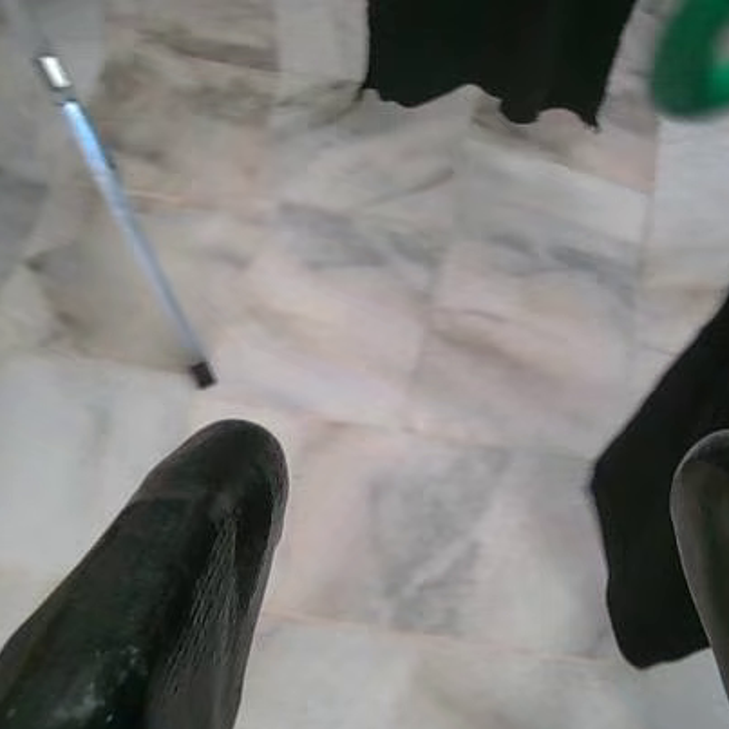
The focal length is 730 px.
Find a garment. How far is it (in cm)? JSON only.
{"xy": [541, 55], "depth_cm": 88.6}
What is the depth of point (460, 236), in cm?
101.0
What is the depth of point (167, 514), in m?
0.07
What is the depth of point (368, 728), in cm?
73.8
